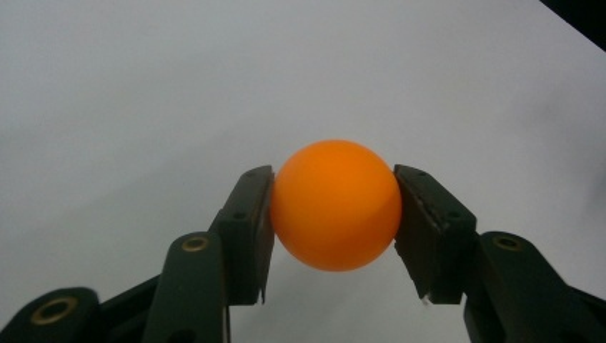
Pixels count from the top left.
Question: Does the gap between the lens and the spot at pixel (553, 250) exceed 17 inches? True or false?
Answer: False

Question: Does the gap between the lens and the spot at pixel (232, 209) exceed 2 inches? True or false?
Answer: True

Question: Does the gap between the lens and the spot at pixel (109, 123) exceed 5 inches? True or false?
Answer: True

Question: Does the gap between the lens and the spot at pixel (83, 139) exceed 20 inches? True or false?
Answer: False

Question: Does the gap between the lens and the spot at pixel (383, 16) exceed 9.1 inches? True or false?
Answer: True

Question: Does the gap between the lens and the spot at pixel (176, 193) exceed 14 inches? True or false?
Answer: False

